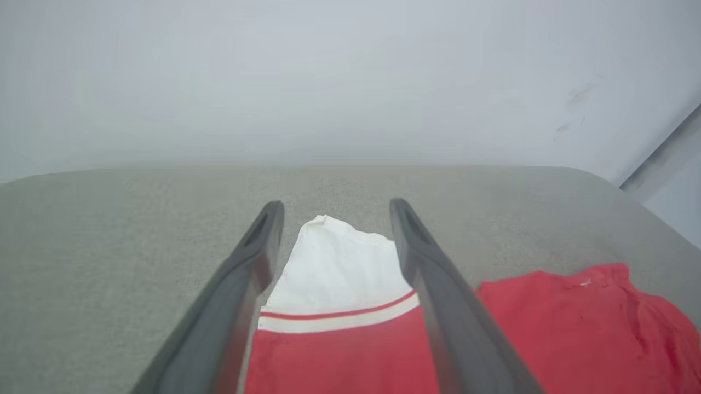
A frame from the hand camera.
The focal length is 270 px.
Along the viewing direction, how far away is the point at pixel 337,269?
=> approx. 27.3cm
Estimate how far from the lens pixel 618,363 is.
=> approx. 23.3cm
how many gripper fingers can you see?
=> there are two gripper fingers.
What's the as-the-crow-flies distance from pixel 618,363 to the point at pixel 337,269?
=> approx. 28.1cm
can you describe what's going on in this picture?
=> some red and white fabric, which looks like clothing, is lying on a grey surface with a pale wall behind it. two dark gripper fingers reach in from the bottom of the view, spread apart over the fabric.
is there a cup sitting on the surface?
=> no, there's no cup in view.
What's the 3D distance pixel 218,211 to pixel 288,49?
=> approx. 31.1cm
